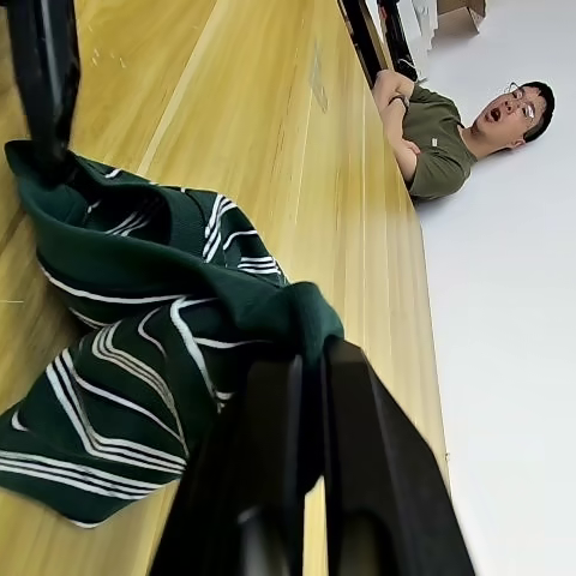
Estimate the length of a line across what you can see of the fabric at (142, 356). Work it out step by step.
Physical size ≈ 15.4 cm
Opposite edges: (98, 523), (187, 189)
Apparent size = √((187 - 98)² + (523 - 189)²) = 346 px
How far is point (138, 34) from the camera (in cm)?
24.8
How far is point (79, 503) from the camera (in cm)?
14.7
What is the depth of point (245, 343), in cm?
9.8
